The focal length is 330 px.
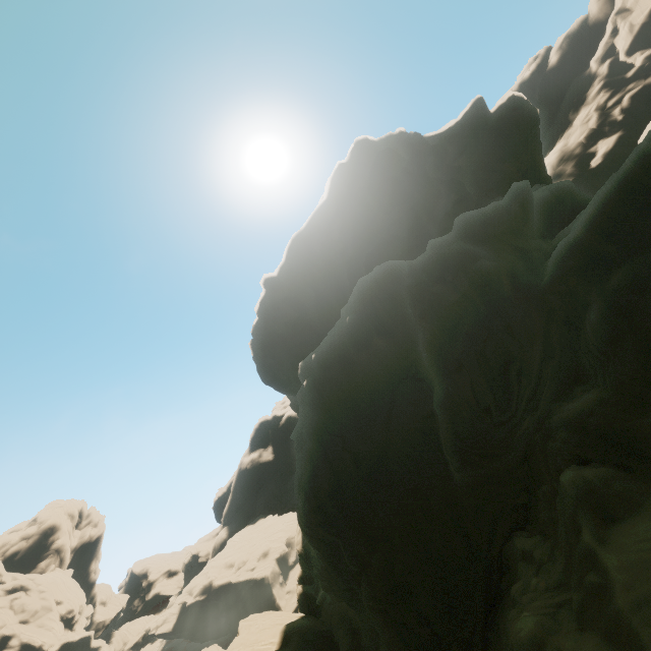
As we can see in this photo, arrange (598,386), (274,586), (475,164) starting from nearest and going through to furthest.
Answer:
(598,386)
(475,164)
(274,586)

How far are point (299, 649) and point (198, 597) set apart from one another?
56.4 meters

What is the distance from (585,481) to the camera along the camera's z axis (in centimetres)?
1052

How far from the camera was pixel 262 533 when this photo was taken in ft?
257

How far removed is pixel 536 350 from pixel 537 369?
2.76ft

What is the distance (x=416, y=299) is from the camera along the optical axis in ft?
51.3

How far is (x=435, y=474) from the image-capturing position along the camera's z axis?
609 inches

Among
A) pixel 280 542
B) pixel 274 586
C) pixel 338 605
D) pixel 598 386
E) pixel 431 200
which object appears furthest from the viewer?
pixel 280 542

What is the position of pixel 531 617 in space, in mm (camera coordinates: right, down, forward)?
(5601, 7953, 8852)

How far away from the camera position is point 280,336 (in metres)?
43.5

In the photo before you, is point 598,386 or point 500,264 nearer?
point 598,386

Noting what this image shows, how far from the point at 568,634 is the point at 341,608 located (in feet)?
58.1

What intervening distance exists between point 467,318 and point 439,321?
118 cm

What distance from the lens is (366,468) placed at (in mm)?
15797

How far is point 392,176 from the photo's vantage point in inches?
1399

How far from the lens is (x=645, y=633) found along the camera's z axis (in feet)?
22.0

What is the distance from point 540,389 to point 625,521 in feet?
19.1

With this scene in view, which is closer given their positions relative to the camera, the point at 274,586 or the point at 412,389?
the point at 412,389

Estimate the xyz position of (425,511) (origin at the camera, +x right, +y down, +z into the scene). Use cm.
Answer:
(486, 900, 1578)

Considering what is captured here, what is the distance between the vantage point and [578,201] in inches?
965

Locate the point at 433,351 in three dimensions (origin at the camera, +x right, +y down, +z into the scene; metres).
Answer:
(4.82, 1.15, 14.48)

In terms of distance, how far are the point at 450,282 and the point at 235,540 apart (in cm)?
8871
